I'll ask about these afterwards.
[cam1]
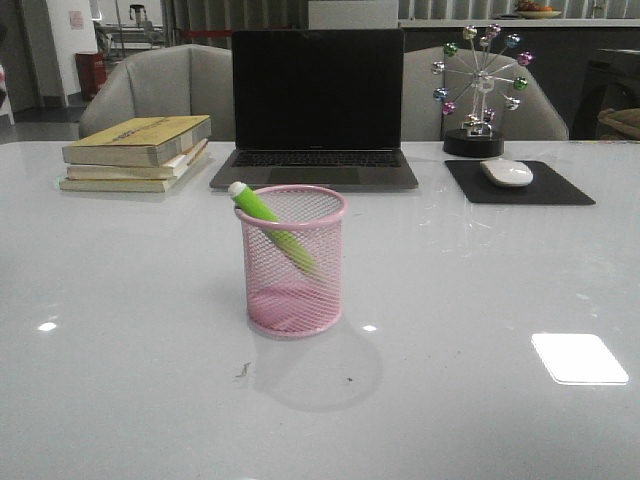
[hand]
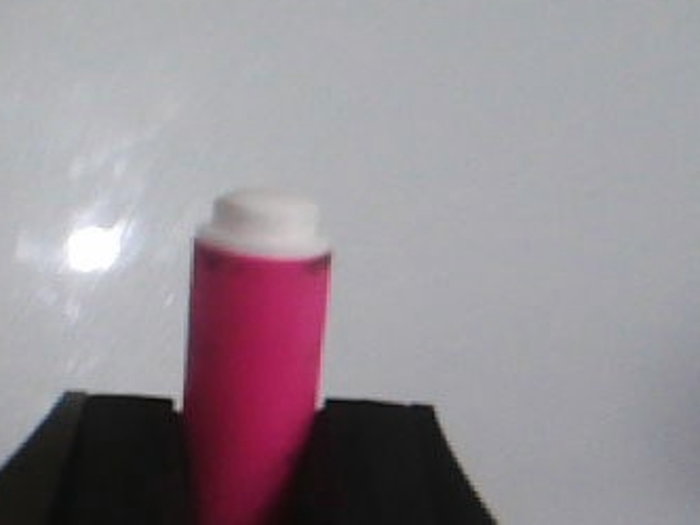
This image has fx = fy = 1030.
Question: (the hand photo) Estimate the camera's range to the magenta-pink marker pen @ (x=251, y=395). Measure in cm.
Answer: about 10.6 centimetres

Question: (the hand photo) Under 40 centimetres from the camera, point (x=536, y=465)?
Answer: yes

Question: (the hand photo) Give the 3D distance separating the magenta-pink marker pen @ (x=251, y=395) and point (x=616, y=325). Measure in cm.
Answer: about 25.7 centimetres

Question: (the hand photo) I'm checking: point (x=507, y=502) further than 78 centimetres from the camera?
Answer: no

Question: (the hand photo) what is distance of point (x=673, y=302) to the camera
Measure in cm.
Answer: about 35.0 centimetres

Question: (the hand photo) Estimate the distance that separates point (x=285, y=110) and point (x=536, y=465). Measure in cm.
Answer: about 14.9 centimetres

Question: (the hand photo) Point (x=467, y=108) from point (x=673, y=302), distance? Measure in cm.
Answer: about 9.7 centimetres

